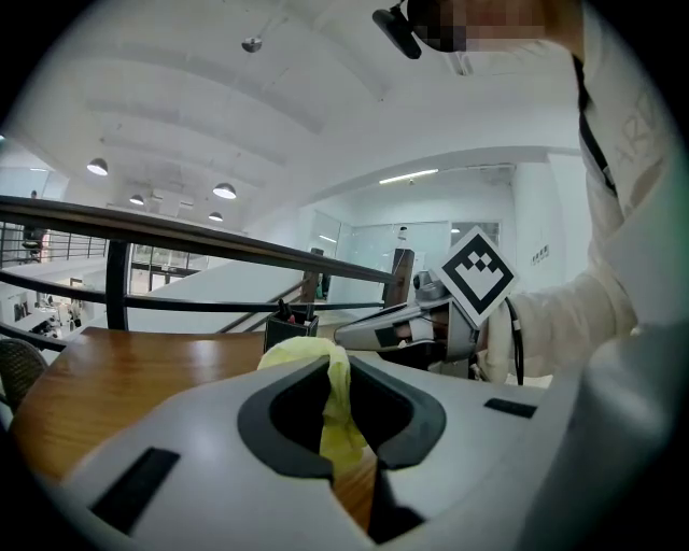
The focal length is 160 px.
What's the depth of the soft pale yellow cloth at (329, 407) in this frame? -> Roughly 9.0 centimeters from the viewpoint.
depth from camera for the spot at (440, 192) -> Somewhere near 292.6 centimeters.
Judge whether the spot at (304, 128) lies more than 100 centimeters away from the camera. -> Yep
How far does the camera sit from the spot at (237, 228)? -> 534.7 centimeters from the camera.
